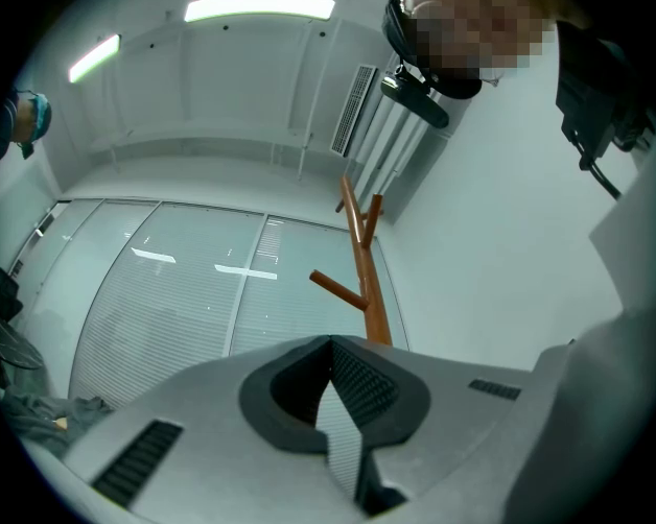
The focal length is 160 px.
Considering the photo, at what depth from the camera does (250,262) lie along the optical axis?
36.02 inches

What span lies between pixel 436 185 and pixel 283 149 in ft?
5.57

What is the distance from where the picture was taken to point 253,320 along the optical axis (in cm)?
73.4

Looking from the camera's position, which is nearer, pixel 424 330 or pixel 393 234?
pixel 424 330

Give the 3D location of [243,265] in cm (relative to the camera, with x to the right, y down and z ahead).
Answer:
(-51.0, 2.2, 89.2)

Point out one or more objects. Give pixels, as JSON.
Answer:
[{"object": "pole", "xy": [366, 287]}]

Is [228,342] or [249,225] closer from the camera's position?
[228,342]

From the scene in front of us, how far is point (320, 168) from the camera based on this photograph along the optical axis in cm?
181.7

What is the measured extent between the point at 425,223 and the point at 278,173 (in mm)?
1612

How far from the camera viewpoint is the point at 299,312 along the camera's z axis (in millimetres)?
838

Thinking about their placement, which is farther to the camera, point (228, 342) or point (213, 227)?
point (213, 227)

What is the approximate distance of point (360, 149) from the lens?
1.25 m

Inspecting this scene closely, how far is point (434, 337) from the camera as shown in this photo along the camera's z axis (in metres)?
0.93

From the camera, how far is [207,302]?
70.0cm

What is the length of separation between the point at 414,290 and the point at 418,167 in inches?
48.80

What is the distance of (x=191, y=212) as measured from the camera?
979mm

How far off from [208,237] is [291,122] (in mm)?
1515

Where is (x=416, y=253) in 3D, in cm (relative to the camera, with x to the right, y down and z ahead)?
(76.7, -7.7, 126.5)
